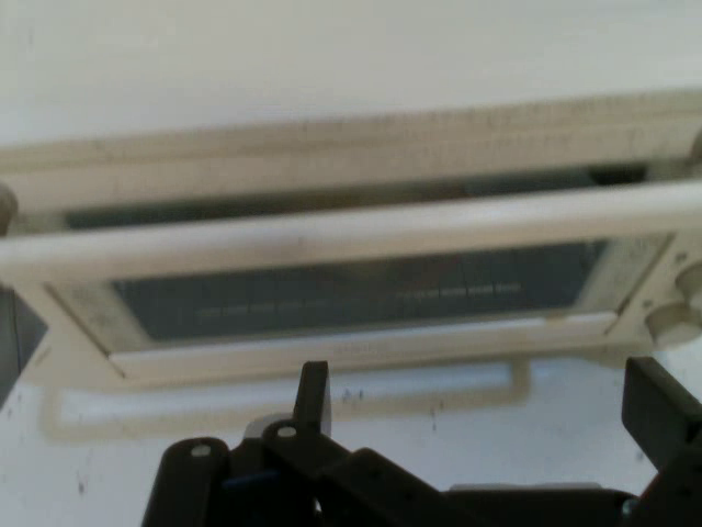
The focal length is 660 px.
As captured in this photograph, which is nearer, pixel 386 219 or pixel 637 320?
pixel 386 219

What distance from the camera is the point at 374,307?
0.477 meters

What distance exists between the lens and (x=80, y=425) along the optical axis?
547 millimetres

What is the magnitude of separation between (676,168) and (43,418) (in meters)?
0.506

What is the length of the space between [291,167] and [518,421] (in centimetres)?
30.1

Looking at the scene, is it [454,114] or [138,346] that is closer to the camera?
[454,114]

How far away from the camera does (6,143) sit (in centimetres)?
34.1

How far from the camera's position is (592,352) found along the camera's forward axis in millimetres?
568

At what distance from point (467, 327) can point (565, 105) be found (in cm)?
19.8

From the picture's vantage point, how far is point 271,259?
34.4 cm

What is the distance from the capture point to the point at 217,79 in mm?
355

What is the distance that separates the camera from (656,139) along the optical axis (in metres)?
0.373

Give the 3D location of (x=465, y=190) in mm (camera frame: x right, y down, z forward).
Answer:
(67, -43, 393)

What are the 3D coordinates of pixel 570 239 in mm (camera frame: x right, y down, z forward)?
(116, -12, 354)

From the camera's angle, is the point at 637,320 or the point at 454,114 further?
the point at 637,320

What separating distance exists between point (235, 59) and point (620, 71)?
204mm

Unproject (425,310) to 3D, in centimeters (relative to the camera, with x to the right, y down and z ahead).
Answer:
(5.4, 3.5, 48.6)

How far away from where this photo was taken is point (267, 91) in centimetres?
35.0

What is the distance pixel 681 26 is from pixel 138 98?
0.964 ft

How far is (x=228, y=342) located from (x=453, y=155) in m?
0.227

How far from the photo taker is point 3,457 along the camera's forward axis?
0.536m
